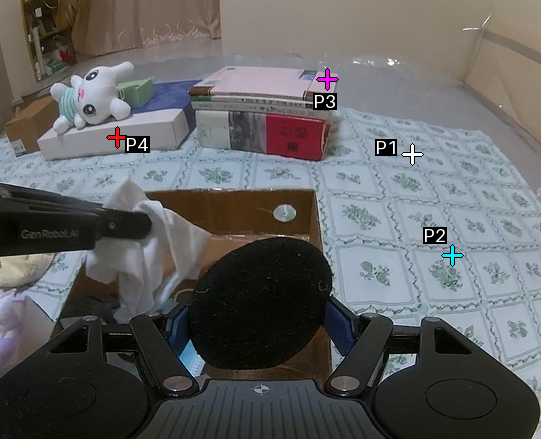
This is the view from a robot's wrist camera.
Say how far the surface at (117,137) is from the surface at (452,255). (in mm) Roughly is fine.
573 millimeters
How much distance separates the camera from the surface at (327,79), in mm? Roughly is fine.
458 millimeters
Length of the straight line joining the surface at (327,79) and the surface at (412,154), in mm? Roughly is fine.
210 millimeters
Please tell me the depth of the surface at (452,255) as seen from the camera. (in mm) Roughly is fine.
313 millimeters
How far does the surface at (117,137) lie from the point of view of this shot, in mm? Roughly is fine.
460 millimeters
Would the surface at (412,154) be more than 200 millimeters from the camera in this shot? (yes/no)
yes
